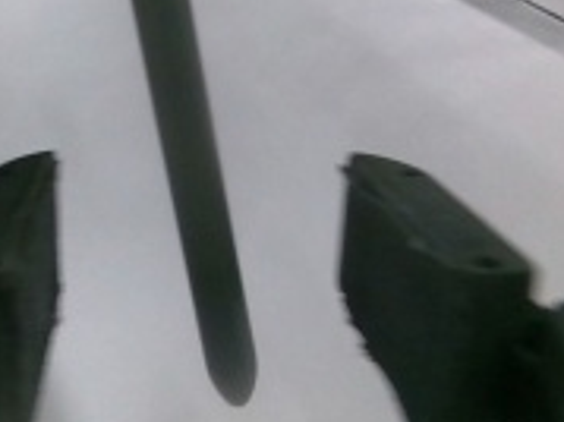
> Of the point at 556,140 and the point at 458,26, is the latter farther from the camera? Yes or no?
Yes.
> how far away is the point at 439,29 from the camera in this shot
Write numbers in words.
Thirty-two centimetres.
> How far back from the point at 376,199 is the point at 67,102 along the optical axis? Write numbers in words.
Twenty centimetres.
